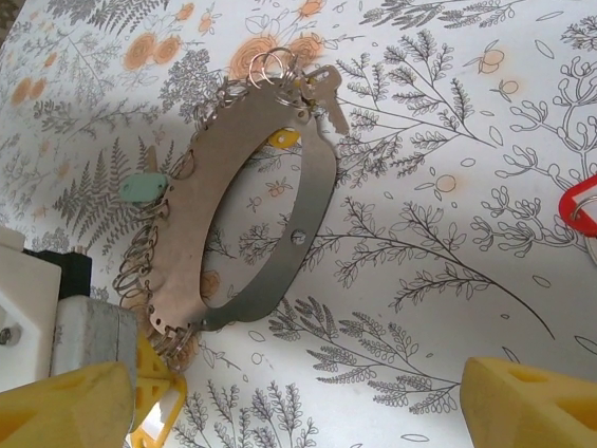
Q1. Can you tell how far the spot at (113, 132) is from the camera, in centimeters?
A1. ~35.4 centimeters.

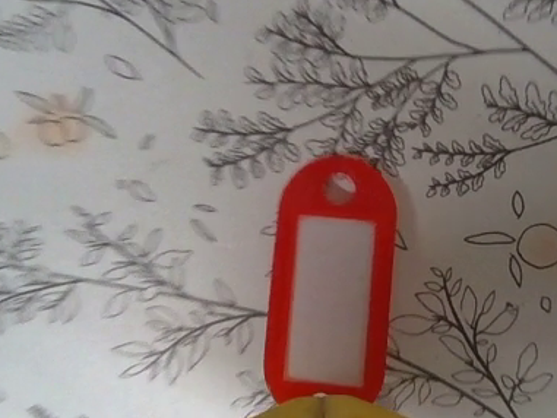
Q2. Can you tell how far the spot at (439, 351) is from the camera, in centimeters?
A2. ~11.2 centimeters.

